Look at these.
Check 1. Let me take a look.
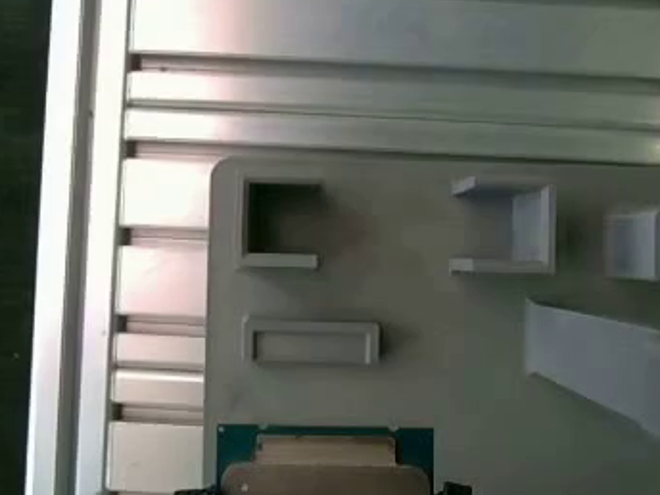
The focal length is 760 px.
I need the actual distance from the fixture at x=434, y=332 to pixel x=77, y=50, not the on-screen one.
8.1 in
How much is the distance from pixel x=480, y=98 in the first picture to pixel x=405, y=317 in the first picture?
4.1 in
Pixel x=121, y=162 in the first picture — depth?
13.5 in
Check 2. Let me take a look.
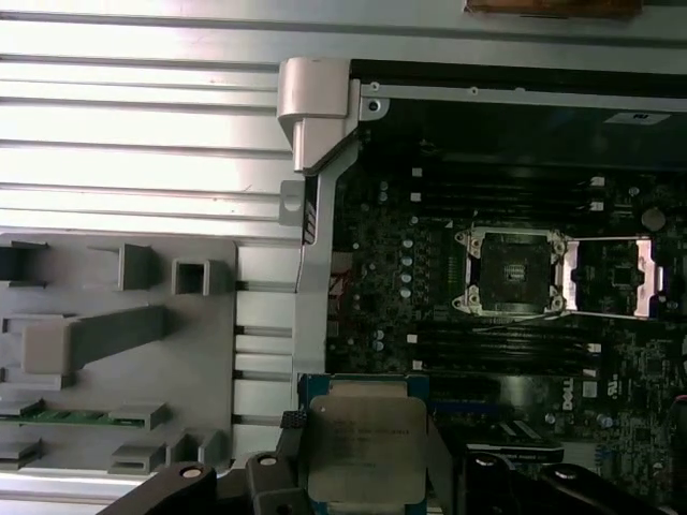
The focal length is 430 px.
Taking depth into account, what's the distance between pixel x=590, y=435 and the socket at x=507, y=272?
6.1 in
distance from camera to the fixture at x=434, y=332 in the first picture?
13.5 in
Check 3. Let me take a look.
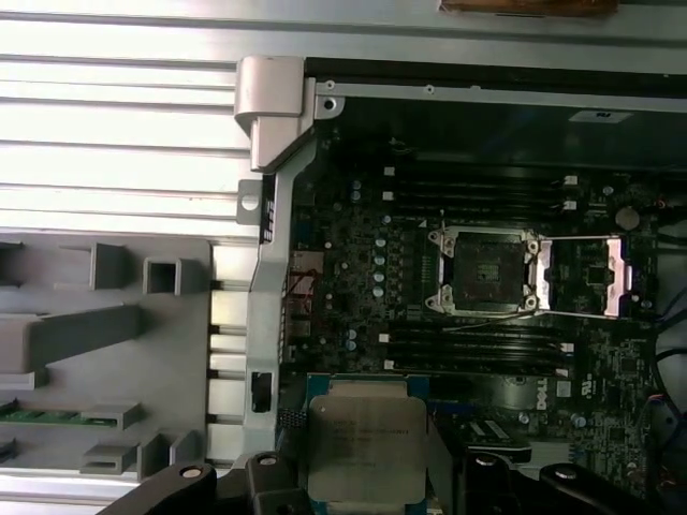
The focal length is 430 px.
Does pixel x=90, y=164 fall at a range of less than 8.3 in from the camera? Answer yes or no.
No
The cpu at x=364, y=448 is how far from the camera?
6.0 in
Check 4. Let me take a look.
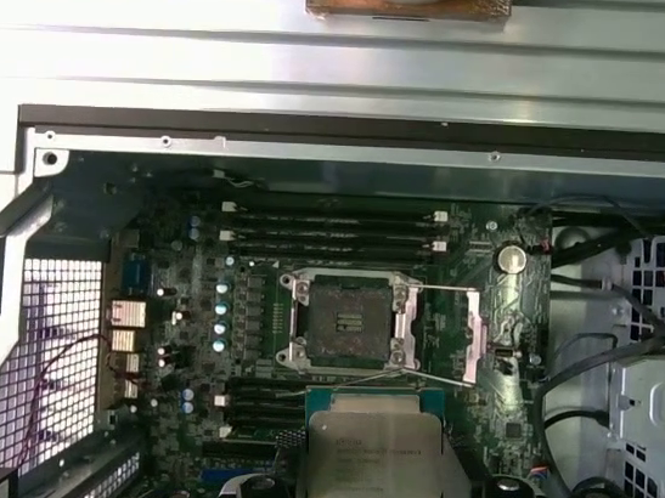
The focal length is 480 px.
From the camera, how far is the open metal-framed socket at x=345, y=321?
13.5 in
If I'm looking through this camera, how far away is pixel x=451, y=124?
7.8 in
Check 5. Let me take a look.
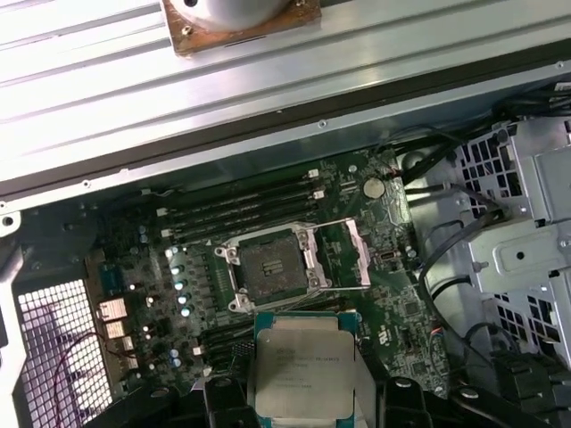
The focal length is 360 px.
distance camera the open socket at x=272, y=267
13.5 in
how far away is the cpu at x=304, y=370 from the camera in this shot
6.0 in
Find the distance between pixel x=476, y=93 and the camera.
7.7 in
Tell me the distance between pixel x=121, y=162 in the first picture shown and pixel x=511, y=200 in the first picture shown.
6.9 in
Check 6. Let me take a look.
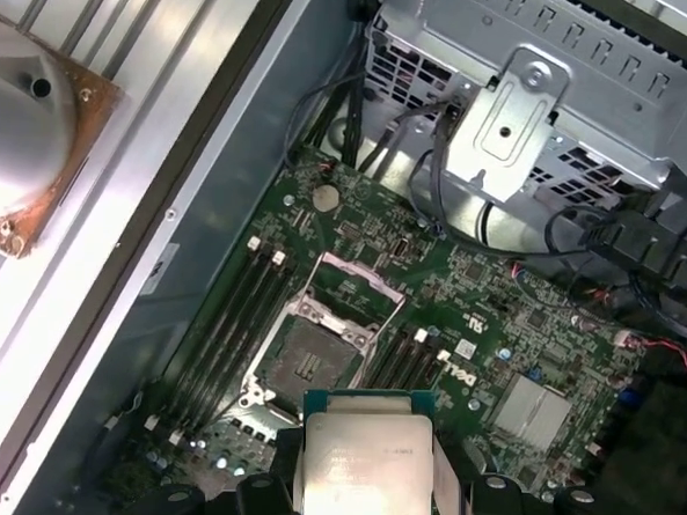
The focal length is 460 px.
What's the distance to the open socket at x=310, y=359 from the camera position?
13.2 in
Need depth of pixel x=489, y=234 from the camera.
14.0 in
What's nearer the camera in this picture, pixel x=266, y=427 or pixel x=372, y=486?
Pixel x=372, y=486
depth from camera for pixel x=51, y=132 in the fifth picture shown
14.7 in
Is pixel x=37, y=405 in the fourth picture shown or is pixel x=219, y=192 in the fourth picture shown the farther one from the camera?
Pixel x=219, y=192 in the fourth picture shown
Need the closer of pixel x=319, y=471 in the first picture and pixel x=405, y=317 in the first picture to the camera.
Pixel x=319, y=471 in the first picture
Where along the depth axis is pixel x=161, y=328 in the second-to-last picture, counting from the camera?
13.3 in
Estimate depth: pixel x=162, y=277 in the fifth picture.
13.6 in
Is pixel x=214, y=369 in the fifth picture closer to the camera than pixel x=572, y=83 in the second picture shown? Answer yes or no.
No
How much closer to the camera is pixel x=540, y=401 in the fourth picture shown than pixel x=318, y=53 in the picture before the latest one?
1.9 in
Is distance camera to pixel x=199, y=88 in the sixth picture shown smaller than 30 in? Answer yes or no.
Yes
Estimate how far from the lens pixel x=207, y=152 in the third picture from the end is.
8.0 in
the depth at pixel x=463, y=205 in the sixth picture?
14.1 in
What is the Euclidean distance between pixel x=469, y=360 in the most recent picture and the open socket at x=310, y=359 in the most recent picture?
4.6 in
